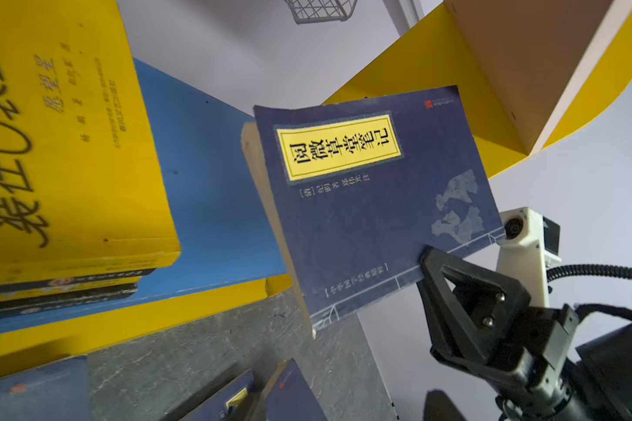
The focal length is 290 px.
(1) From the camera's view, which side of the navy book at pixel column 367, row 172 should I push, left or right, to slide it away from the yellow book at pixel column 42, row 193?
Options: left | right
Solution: left
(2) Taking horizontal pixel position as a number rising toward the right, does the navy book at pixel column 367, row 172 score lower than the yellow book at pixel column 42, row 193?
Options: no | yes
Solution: no
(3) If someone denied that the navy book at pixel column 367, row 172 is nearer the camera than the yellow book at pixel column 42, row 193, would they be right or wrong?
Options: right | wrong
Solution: right
